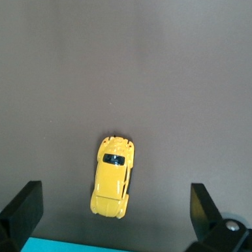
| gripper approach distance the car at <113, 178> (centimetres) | 13 |
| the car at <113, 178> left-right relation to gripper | left |
